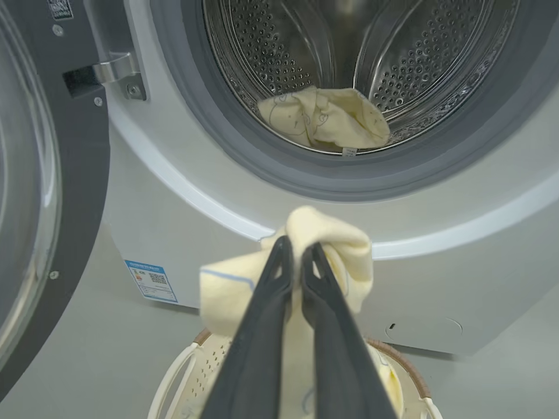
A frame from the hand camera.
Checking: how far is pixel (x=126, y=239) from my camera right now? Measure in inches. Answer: 16in, roughly.
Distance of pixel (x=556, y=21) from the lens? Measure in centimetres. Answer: About 17cm.
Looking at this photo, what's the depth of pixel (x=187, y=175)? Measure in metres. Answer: Roughly 0.33m from the viewpoint.
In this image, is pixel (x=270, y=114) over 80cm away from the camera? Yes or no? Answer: No.
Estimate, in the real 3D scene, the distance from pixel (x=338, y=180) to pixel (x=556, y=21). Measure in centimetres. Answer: The distance is about 21cm.
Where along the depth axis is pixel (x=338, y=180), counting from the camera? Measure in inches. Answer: Its depth is about 12in.
